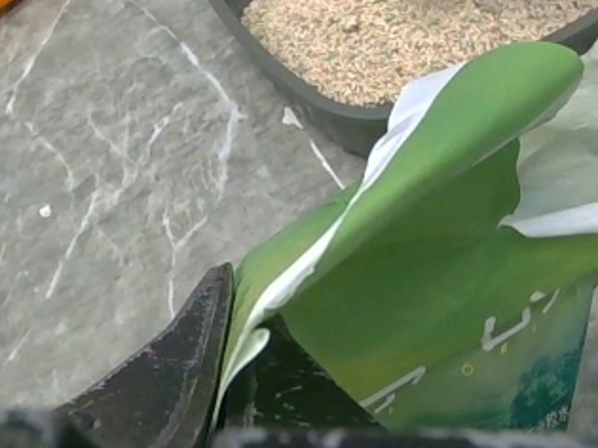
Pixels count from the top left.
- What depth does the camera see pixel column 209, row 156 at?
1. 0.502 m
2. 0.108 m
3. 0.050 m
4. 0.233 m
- 1. 0.502 m
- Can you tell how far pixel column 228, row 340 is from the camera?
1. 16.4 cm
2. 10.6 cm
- 2. 10.6 cm
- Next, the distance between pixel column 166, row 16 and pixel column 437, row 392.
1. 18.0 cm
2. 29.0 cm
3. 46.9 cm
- 3. 46.9 cm
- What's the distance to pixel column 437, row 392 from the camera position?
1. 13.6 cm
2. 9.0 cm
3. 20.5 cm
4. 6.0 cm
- 3. 20.5 cm
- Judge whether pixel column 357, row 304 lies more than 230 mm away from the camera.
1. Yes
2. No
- 2. No
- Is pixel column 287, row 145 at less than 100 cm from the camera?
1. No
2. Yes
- 2. Yes
